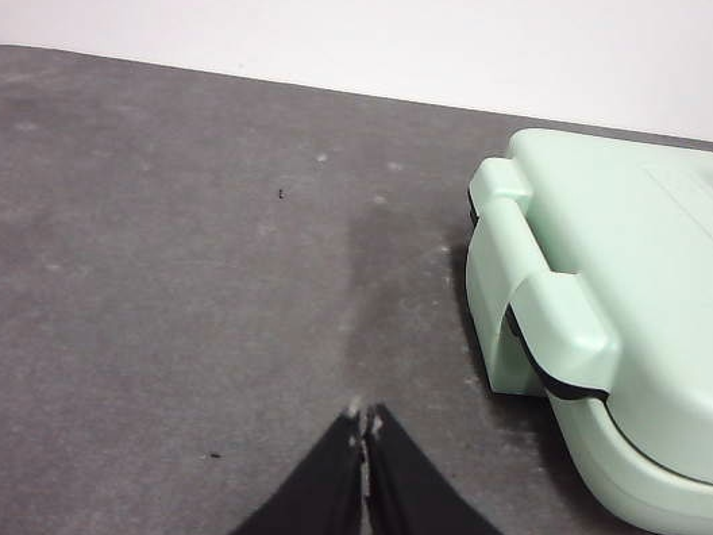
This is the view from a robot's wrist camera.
Need depth of the surface at (22, 318) from the camera.
Answer:
11.9 in
What's the distance to the surface at (101, 496) from the camera position?
Answer:
8.9 in
So which is further, the surface at (108, 391) or the surface at (517, 143)?
Answer:
the surface at (517, 143)
Depth of the surface at (274, 389) from the viewer?
Answer:
11.2 in
quick q: the surface at (304, 85) under 20 in from the cam?
Answer:
no
Between the surface at (396, 245) and the surface at (101, 496), how far is it?
Answer:
9.6 in
From the camera, how far is the surface at (396, 245)?
Answer:
16.3 in
